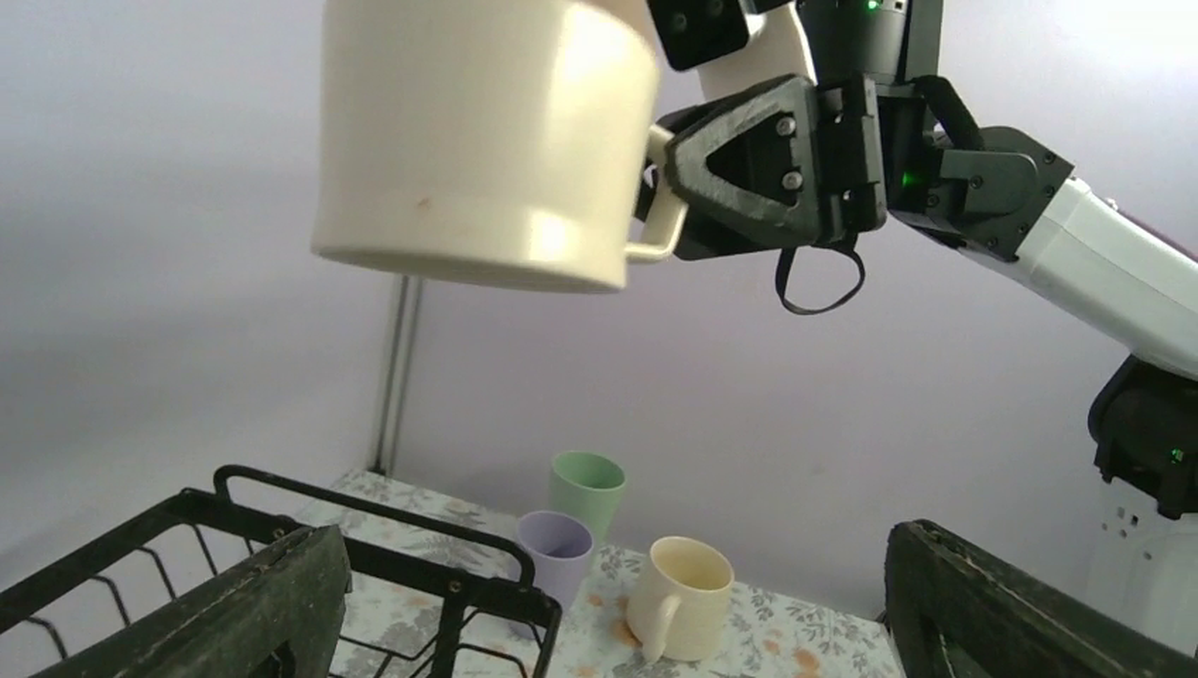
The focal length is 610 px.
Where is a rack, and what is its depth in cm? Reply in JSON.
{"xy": [201, 519], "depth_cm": 31.1}
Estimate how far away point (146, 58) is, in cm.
36.9
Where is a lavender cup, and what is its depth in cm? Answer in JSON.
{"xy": [555, 540], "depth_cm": 63.4}
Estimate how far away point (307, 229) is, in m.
0.57
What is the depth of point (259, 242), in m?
0.51
